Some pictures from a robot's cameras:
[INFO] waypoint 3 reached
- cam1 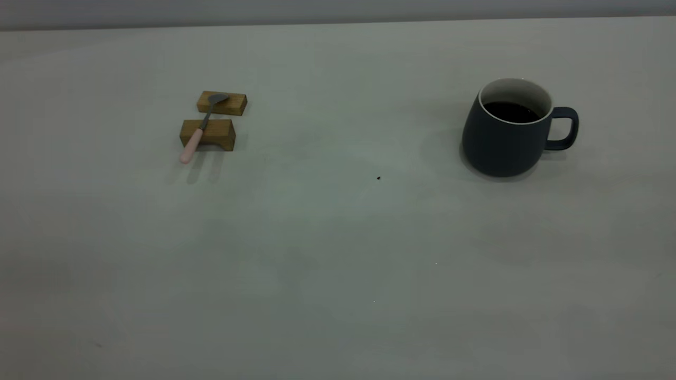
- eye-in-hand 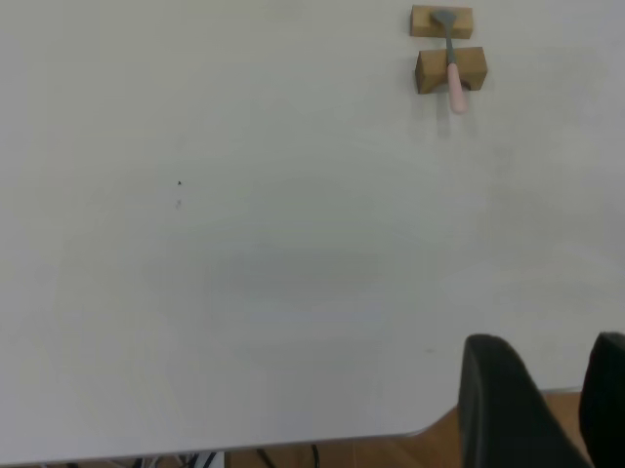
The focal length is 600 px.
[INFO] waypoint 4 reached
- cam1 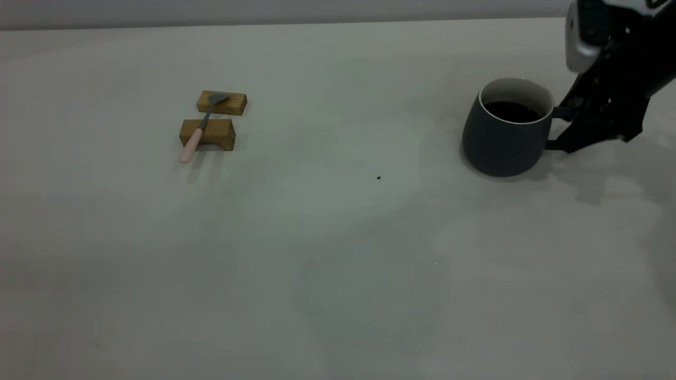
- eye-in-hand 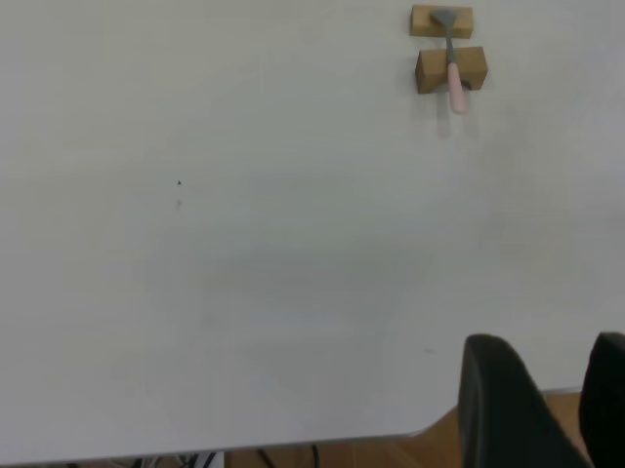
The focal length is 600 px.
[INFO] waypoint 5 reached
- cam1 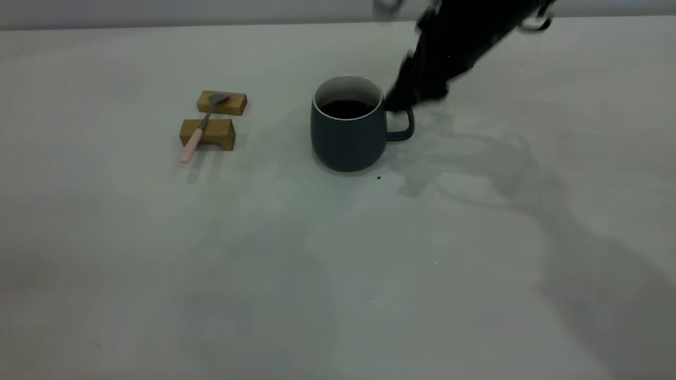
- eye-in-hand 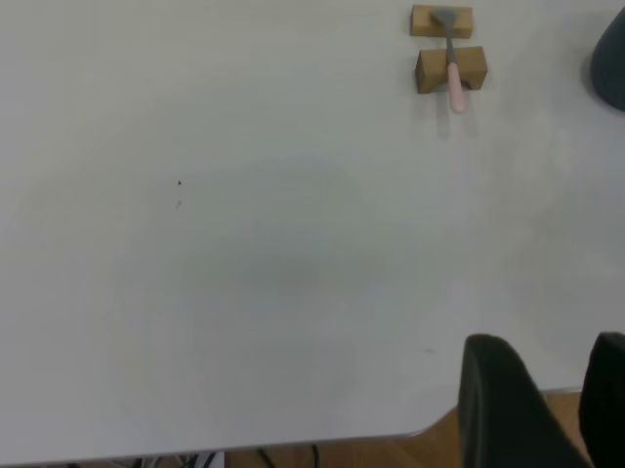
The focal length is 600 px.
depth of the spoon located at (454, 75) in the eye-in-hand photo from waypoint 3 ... 56 cm
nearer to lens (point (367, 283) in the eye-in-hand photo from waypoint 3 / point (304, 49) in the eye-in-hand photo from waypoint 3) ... point (367, 283) in the eye-in-hand photo from waypoint 3
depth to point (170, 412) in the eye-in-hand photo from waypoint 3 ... 46 cm
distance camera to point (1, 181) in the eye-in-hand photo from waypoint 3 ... 55 cm
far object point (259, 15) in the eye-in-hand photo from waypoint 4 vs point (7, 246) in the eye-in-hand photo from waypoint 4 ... point (259, 15) in the eye-in-hand photo from waypoint 4
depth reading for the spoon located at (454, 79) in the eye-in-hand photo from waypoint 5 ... 56 cm
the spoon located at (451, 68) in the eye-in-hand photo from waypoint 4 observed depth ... 56 cm
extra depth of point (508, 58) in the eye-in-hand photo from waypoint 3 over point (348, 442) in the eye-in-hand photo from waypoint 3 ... 16 cm
